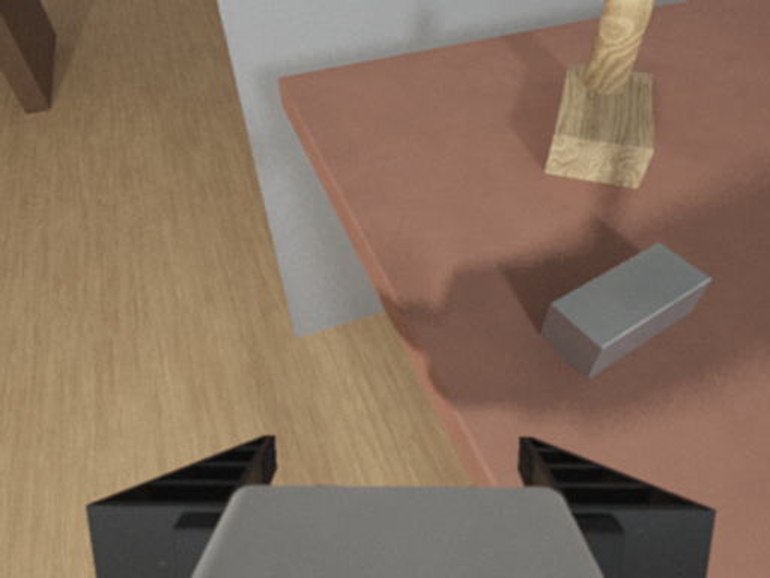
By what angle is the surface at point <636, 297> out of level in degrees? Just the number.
0

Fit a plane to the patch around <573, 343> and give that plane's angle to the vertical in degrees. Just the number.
0

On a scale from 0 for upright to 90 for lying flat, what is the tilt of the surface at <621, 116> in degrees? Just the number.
90

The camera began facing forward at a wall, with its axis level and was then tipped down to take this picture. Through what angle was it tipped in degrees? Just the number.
48

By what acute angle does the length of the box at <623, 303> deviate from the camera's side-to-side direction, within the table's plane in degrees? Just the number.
32

